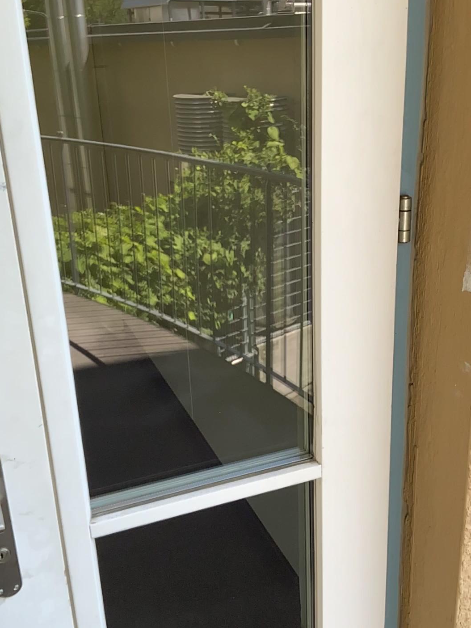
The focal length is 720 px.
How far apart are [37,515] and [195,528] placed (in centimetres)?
150

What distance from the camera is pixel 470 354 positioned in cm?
100

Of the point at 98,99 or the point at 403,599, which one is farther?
the point at 98,99

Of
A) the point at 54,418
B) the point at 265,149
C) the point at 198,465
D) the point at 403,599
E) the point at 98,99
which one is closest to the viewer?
the point at 54,418

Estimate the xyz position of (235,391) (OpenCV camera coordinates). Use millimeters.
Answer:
(1, 254, 2360)

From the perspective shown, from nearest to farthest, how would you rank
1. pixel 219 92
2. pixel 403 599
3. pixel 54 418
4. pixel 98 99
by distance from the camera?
pixel 54 418
pixel 403 599
pixel 219 92
pixel 98 99

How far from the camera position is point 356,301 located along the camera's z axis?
106cm

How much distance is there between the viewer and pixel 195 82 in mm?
2320

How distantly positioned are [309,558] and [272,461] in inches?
10.2

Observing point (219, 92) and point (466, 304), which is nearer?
point (466, 304)

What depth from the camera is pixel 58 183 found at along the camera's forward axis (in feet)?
12.5

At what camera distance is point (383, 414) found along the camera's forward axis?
1153 mm

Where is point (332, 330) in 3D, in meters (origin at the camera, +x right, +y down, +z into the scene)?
(0.14, 0.03, 1.06)

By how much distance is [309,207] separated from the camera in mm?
1018

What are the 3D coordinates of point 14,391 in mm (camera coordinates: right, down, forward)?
(-284, 99, 925)

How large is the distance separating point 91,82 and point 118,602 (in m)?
2.72

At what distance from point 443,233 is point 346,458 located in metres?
0.39

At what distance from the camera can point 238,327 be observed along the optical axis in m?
2.26

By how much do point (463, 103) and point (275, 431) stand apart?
4.74ft

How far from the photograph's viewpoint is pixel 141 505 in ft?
3.53

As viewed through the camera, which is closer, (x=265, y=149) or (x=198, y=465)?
(x=265, y=149)

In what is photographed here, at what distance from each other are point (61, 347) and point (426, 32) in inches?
25.7

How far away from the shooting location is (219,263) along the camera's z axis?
228 centimetres
